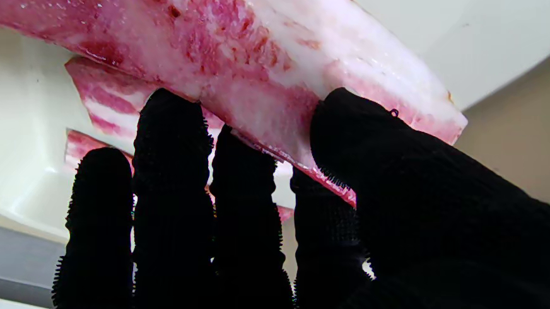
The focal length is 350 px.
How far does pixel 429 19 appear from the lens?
0.116 metres

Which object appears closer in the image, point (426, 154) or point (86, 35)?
point (426, 154)

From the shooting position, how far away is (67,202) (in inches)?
10.08

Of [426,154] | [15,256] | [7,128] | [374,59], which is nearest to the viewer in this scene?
[426,154]

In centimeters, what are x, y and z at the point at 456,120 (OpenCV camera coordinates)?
(7.0, -1.3, 13.3)

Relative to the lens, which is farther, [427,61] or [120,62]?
[427,61]

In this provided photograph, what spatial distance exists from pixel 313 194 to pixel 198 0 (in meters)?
0.075

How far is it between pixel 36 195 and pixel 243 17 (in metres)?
0.227

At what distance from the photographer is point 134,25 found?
97 mm

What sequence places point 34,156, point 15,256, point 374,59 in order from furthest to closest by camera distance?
point 15,256
point 34,156
point 374,59

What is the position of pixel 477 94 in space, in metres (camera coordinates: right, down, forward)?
(0.081, -0.024, 0.138)

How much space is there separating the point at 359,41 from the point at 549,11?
59mm

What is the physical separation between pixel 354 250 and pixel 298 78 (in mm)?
62

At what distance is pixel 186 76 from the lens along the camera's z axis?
99 mm

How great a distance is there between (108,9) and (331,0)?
0.067 meters

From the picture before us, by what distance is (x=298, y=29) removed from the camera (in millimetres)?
107

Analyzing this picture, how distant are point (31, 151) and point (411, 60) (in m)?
0.232

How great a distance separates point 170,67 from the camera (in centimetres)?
9.9

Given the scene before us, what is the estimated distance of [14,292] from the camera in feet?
1.321

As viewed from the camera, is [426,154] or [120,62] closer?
[426,154]

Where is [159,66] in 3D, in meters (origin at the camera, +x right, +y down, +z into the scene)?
(-0.033, -0.026, 0.099)

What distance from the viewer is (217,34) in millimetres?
101

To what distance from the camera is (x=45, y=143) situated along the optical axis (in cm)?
22.6
